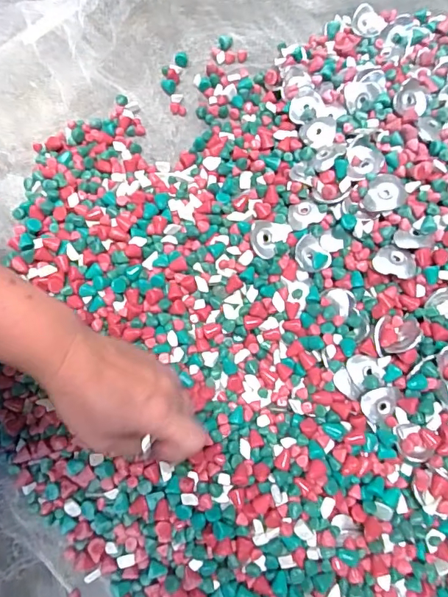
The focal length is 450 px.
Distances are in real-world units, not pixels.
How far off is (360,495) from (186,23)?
52.2cm

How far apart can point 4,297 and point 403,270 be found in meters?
0.31

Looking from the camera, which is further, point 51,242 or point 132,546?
point 51,242

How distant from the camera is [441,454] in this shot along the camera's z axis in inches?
14.29

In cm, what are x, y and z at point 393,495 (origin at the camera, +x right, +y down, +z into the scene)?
(14.0, 16.3, 37.0)

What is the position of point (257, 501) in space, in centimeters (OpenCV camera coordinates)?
(2.7, 16.5, 36.7)

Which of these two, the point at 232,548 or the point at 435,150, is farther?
the point at 435,150

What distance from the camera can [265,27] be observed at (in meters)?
0.52

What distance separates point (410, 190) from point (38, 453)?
0.40 meters

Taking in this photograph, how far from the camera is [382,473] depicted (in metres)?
0.38

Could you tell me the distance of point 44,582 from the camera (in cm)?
38.6

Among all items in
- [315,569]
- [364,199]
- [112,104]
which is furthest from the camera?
[112,104]

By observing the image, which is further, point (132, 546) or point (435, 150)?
point (435, 150)

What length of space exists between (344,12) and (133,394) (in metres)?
0.49

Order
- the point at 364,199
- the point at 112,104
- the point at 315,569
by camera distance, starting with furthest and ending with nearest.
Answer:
the point at 112,104
the point at 364,199
the point at 315,569

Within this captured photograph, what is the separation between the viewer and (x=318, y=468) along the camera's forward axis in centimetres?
36.5

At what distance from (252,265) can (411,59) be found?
0.975 ft

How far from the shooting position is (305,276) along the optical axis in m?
0.42

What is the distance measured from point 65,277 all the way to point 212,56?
0.977 feet

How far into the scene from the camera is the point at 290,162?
45.3cm

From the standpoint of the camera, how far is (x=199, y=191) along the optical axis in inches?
17.92

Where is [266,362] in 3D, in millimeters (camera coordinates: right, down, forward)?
(40, 60, 423)

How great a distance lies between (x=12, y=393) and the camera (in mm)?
411
